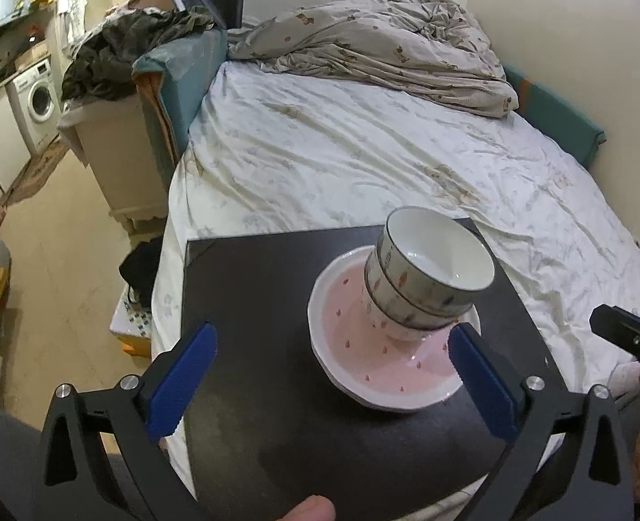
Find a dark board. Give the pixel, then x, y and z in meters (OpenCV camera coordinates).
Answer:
(249, 316), at (-0.082, 0.065, 0.311)

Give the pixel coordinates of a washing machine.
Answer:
(37, 99)

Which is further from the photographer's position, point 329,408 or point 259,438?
point 329,408

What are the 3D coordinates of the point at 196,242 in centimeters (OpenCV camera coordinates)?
(-17.6, -2.4, 36.7)

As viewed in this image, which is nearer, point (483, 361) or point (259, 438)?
point (483, 361)

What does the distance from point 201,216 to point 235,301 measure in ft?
0.52

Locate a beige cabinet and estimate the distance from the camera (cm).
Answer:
[118,149], 60.8 cm

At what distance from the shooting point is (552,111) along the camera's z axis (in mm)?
762

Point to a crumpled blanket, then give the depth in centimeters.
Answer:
(375, 54), 84.0 centimeters

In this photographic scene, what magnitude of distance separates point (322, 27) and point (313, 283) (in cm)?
108.1

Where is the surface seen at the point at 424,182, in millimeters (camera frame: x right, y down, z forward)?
(212, -158, 520)

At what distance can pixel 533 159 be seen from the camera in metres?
0.66

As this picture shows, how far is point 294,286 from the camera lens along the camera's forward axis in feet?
1.12

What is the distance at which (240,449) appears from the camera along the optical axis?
0.717ft

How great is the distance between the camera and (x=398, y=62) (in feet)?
2.75

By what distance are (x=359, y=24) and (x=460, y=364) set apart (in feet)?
3.95

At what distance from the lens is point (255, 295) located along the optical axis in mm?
329

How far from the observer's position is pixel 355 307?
0.31 metres

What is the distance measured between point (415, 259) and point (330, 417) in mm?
179

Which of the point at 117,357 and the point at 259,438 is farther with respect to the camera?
the point at 117,357

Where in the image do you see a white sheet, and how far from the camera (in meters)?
(352, 158), 0.538 meters

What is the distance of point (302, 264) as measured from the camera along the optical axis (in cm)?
36.5
